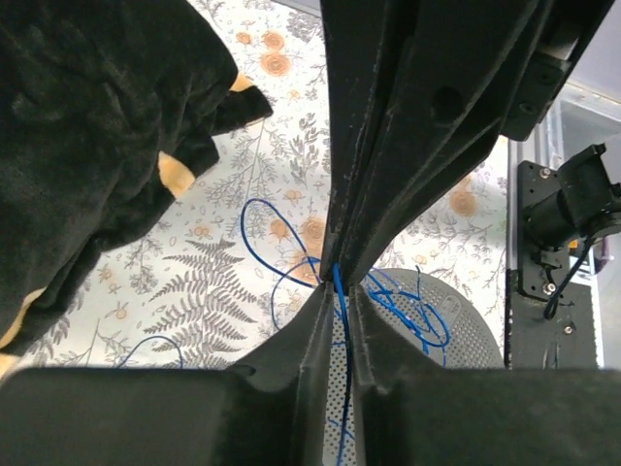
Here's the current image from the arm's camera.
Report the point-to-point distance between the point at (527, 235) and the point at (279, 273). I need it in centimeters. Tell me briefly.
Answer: Best guess: 31.9 centimeters.
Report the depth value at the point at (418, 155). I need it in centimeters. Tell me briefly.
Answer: About 10.5 centimeters from the camera.
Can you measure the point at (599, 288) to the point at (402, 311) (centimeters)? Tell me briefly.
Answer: 32.3 centimeters or so.
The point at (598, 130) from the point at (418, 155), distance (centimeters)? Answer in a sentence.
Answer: They're about 70.6 centimeters apart.
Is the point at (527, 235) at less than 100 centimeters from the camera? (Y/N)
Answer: Y
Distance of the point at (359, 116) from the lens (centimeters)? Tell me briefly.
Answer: 10.9 centimeters.
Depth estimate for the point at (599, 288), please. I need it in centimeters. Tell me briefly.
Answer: Close to 51.2 centimeters.
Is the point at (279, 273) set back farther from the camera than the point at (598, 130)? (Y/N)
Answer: N
